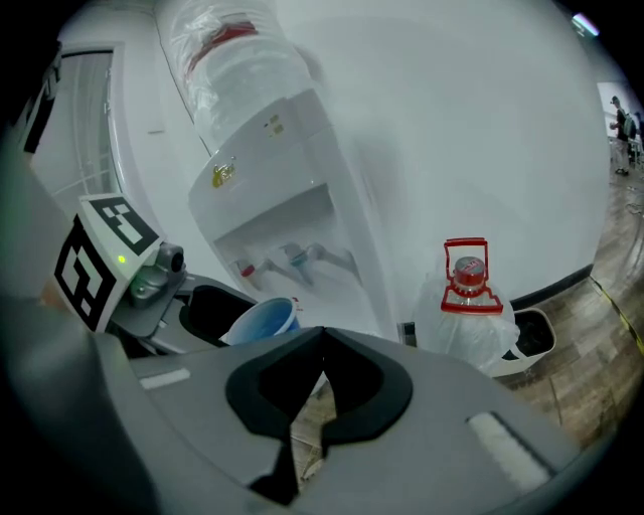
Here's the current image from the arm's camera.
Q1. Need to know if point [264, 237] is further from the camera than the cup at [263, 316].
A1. Yes

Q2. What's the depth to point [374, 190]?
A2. 37.2 cm

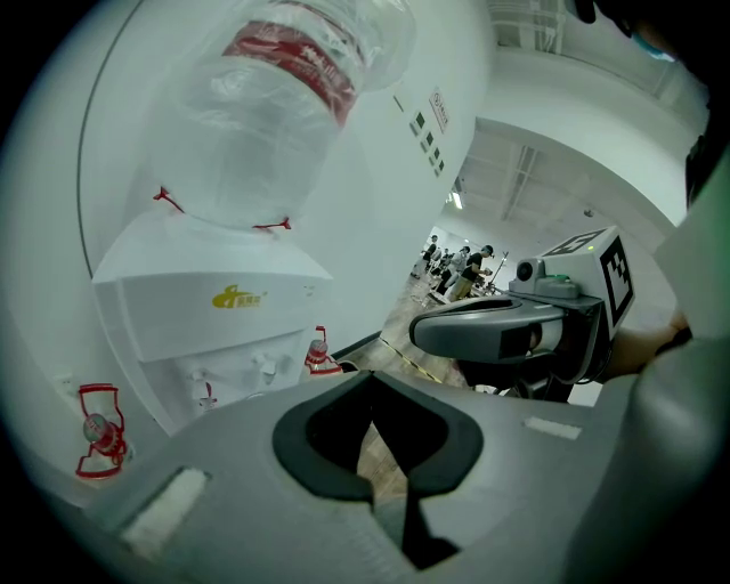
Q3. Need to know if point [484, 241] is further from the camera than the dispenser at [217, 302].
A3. Yes

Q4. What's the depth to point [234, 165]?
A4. 12.8 cm

